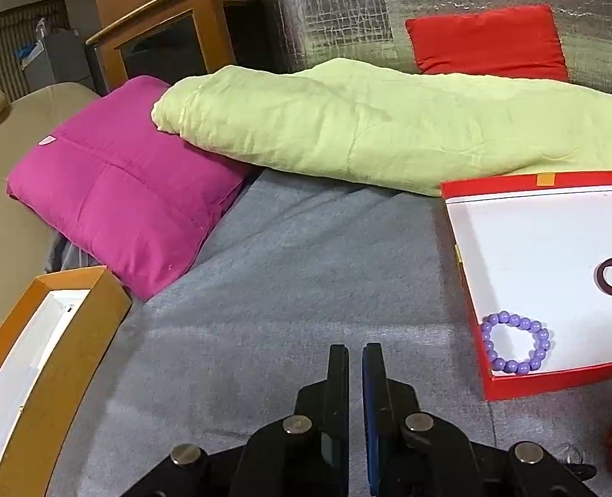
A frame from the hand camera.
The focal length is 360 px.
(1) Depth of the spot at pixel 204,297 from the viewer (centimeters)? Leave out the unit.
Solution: 36.7
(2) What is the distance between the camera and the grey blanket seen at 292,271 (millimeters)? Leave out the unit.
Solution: 364
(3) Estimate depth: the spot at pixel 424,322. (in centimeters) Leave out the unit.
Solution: 27.2
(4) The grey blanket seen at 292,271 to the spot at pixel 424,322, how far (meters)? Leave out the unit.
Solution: 0.147
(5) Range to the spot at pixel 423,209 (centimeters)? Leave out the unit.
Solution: 40.2
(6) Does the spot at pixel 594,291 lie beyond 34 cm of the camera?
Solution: No.
